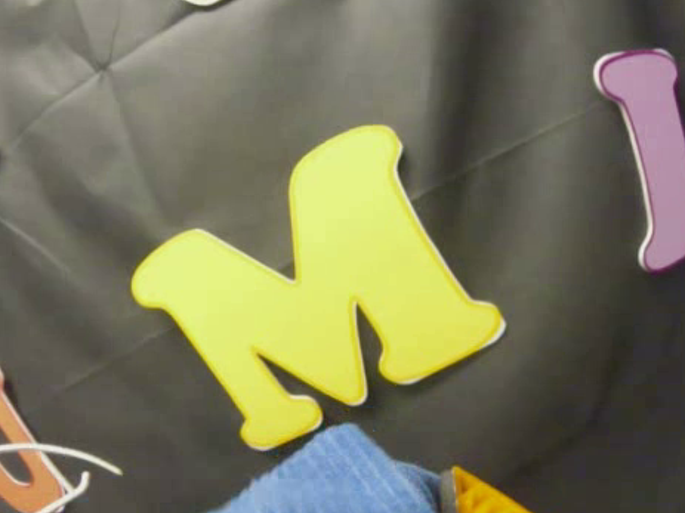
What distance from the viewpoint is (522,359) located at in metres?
0.462

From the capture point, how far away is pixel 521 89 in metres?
0.468

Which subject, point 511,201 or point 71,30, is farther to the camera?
point 71,30

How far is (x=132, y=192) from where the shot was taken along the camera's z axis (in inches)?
20.66

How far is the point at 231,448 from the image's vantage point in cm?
51.0

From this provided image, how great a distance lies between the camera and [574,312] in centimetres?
45.5

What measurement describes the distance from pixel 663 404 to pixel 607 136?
394 millimetres

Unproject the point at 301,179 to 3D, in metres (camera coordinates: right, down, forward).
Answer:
(-0.045, -0.091, 0.489)

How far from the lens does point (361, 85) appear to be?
0.494 m

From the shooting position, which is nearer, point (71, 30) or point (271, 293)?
point (271, 293)

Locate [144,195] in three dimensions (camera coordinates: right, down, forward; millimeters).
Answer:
(-237, -83, 523)

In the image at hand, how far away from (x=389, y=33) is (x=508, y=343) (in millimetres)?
418

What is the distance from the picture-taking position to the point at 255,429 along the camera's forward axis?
1.645ft

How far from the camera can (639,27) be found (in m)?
0.447

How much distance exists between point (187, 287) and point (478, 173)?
340 mm

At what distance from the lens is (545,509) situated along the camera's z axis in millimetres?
505

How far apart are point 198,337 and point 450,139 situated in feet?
1.186

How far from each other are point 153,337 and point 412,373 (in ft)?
0.974

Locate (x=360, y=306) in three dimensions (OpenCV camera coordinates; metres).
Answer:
(0.017, 0.057, 0.472)

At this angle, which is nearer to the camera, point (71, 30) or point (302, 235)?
point (302, 235)

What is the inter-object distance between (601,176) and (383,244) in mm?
252
